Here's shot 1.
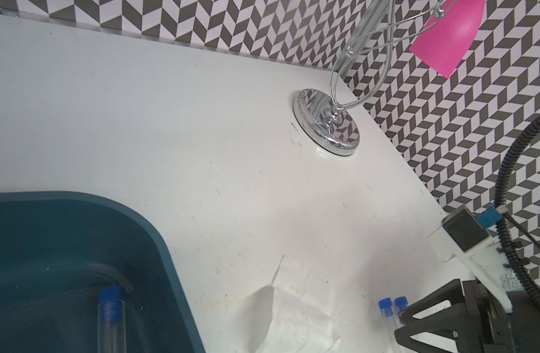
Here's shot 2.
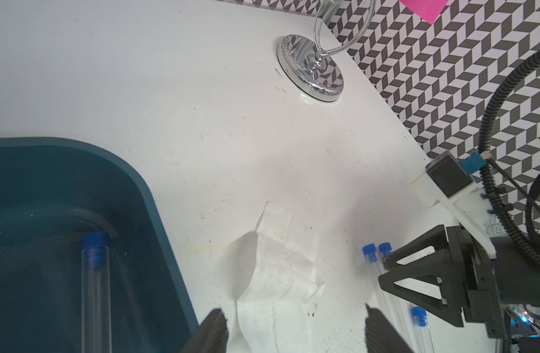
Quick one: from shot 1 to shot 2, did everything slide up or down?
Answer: up
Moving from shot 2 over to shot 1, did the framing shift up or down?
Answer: up
